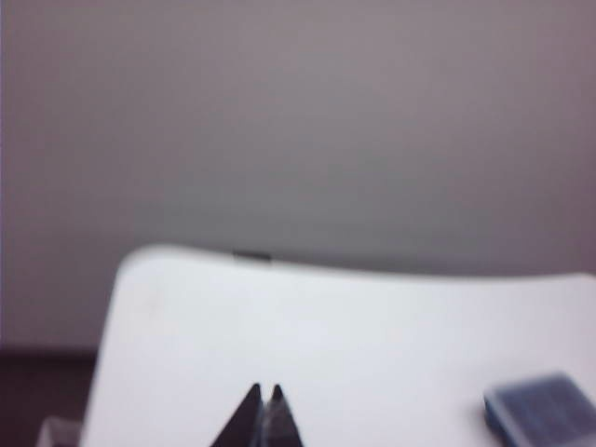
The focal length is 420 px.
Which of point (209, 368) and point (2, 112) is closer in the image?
point (209, 368)

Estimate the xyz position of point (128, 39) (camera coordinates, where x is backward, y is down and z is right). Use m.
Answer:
(-0.564, -0.246, -0.236)

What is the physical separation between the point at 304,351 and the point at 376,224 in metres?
0.480

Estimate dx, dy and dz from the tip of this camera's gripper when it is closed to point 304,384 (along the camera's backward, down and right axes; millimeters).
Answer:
(-289, 107, 8)

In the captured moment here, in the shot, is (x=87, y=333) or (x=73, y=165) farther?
(x=87, y=333)

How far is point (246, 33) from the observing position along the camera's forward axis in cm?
58.1

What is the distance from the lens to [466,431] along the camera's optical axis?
1.262 ft

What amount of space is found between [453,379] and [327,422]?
0.484ft

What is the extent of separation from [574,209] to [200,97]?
796 millimetres

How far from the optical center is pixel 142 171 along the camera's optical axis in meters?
0.692

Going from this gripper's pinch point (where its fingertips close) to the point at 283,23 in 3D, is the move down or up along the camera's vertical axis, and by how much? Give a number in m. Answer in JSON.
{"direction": "up", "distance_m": 0.313}

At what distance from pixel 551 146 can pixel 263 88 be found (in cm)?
55.5

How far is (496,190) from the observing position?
0.843 meters

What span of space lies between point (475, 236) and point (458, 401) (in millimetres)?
571

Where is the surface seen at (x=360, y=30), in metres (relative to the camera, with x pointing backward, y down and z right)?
(-0.604, -0.277, 0.078)

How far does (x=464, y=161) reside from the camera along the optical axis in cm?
79.0

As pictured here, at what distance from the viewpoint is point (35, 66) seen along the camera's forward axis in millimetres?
570

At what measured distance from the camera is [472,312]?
1.696 feet

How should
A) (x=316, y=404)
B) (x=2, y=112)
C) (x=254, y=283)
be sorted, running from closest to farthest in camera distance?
(x=316, y=404) < (x=254, y=283) < (x=2, y=112)

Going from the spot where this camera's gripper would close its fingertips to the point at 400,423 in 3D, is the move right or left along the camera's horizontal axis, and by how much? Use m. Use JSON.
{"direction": "right", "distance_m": 0.093}

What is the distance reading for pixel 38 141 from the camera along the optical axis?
2.086 ft

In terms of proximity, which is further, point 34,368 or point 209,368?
point 34,368

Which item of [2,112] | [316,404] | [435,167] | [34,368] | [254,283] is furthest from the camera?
[34,368]

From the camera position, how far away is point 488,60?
67.1 cm

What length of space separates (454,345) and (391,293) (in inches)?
3.51

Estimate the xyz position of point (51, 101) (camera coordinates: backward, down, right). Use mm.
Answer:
(-603, -174, -361)

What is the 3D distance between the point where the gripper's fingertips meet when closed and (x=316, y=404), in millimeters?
301
